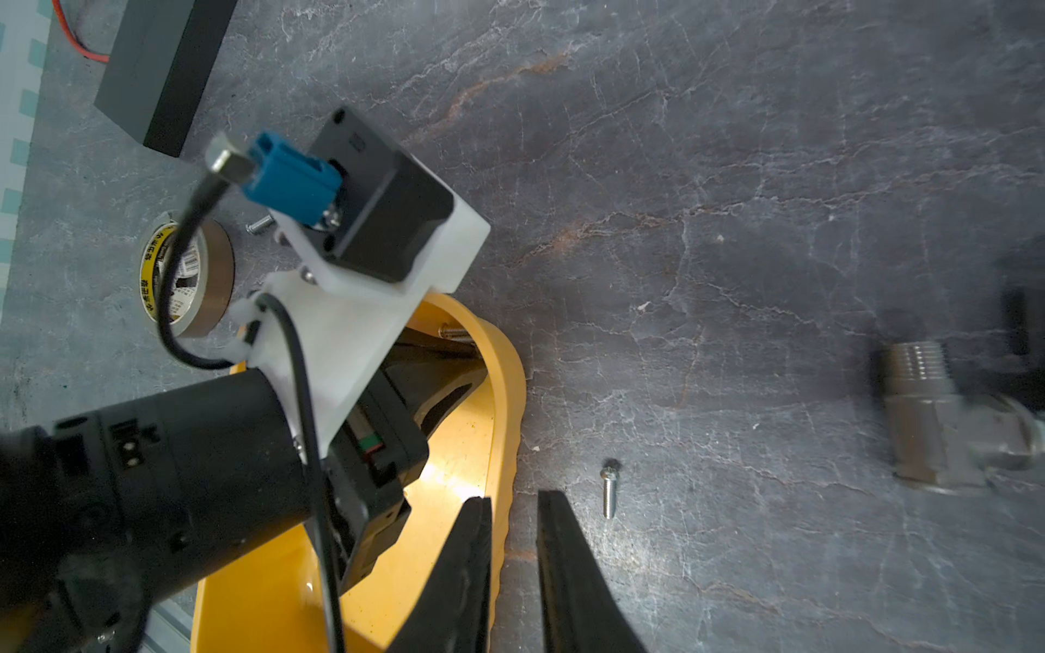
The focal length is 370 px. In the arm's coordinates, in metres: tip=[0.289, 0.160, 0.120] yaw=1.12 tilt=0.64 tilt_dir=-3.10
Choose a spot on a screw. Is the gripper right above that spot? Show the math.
Screw: pixel (607, 472)
Where the gripper would land: (585, 436)
Error right in the picture ~ 0.012 m
Error up in the picture ~ -0.015 m
Picture right, in the arm's axes = (cos(yaw), sin(yaw)) = (cos(1.12), sin(1.12)) = (0.436, 0.900)
Picture up, in the arm's axes = (-sin(yaw), cos(yaw)) = (-0.900, 0.436)
Move = error right * picture right + error up * picture up = 0.012 * (0.436, 0.900) + (-0.015) * (-0.900, 0.436) = (0.019, 0.004) m
New position = tip + move = (0.289, 0.160) + (0.019, 0.004) = (0.308, 0.164) m
Distance to move = sqrt(0.019**2 + 0.004**2) = 0.019 m
Lined up (within 0.02 m)? 0.019 < 0.02, so yes
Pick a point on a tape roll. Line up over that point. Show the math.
Tape roll: pixel (201, 293)
Where the gripper would land: (585, 436)
Error right in the picture ~ -0.296 m
Error up in the picture ~ 0.084 m
Picture right, in the arm's axes = (cos(yaw), sin(yaw)) = (cos(1.12), sin(1.12)) = (0.436, 0.900)
Picture up, in the arm's axes = (-sin(yaw), cos(yaw)) = (-0.900, 0.436)
Move = error right * picture right + error up * picture up = -0.296 * (0.436, 0.900) + 0.084 * (-0.900, 0.436) = (-0.205, -0.230) m
New position = tip + move = (0.289, 0.160) + (-0.205, -0.230) = (0.084, -0.070) m
Distance to move = sqrt((-0.205)**2 + (-0.230)**2) = 0.308 m
Lined up before moving (within 0.02 m)? 0.308 >= 0.02, so no
